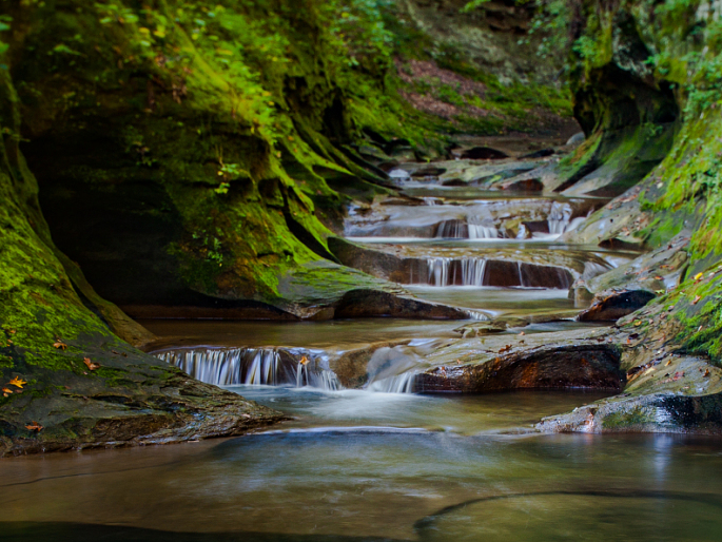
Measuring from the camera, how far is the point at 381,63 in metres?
25.1

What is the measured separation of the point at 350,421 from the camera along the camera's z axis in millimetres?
7839

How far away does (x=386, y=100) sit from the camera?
26985mm

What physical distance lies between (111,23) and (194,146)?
5.11 ft

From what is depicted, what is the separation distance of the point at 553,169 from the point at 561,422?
1298 centimetres

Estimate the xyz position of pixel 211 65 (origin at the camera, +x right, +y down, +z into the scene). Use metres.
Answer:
(-1.75, -2.40, 12.04)

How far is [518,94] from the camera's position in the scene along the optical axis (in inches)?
1312

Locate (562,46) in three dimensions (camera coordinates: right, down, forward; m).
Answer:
(3.06, -3.44, 16.06)

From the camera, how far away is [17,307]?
7256mm

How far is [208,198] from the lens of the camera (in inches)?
437

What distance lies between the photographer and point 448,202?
55.9 feet

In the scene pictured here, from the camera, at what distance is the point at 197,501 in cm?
571

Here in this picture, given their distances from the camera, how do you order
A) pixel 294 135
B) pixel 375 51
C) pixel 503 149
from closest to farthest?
pixel 294 135 < pixel 375 51 < pixel 503 149

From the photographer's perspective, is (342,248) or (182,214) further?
(342,248)

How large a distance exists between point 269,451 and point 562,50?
39.1 feet

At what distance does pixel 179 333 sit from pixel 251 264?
1503 millimetres

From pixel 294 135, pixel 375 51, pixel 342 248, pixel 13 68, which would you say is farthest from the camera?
pixel 375 51

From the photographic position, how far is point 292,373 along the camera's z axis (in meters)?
9.12

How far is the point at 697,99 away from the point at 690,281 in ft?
8.03

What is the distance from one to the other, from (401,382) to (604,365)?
1.71 meters

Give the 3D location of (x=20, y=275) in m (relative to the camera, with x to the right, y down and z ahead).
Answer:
(-2.46, 0.03, 7.51)

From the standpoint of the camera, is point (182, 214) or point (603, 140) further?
point (603, 140)
